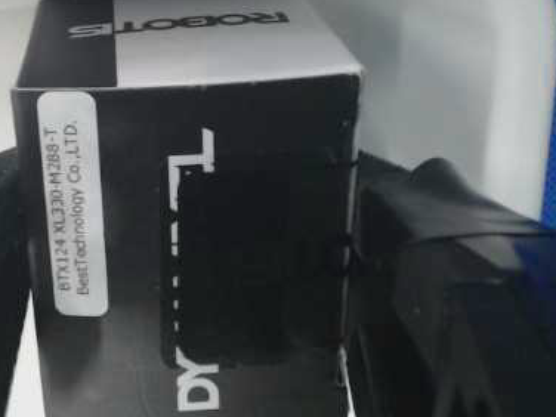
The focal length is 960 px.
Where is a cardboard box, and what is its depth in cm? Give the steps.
Pixel: (187, 119)
Edge pixels: (27, 222), (350, 206)
Span in pixels = √((350 − 27)² + (222 − 206)²) = 323 px
Actual span ≈ 4.2 cm
Depth = focal length × actual span / span in pixels = 960 × 4.2 / 323 = 12.5 cm
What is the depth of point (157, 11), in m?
0.144
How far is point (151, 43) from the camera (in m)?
0.129
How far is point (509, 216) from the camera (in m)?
0.111
